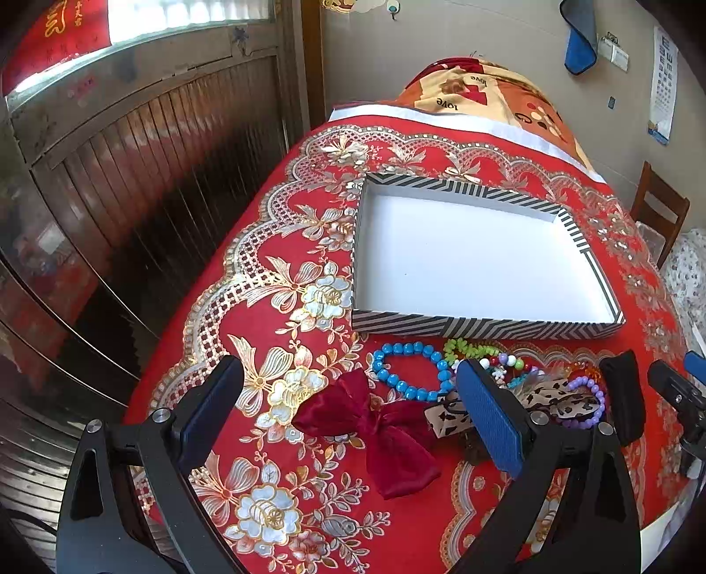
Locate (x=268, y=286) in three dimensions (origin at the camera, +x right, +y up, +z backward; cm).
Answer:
(-8.5, 0.4, -27.6)

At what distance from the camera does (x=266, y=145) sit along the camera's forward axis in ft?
1.953

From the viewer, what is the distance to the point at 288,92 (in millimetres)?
602

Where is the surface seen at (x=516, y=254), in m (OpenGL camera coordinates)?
(0.215, 0.045, -0.301)

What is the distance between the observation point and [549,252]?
1.011 feet

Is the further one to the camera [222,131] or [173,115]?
[222,131]

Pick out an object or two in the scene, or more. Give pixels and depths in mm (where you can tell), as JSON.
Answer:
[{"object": "dark red bow", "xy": [380, 424], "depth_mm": 173}, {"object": "blue bead bracelet", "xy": [411, 369]}, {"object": "shallow tray", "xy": [486, 329], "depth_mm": 212}]

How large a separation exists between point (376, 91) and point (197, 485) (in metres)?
0.994

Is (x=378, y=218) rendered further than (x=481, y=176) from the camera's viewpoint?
No

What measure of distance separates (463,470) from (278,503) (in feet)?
0.471

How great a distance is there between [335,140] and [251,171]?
8.58 inches

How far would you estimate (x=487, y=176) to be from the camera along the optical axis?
16.74 inches

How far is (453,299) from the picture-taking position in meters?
0.261

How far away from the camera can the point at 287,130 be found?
671 millimetres

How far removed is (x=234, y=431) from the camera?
7.32 inches

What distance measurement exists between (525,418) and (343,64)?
3.130ft

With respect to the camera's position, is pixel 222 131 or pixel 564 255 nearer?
pixel 564 255

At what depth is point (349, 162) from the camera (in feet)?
1.449
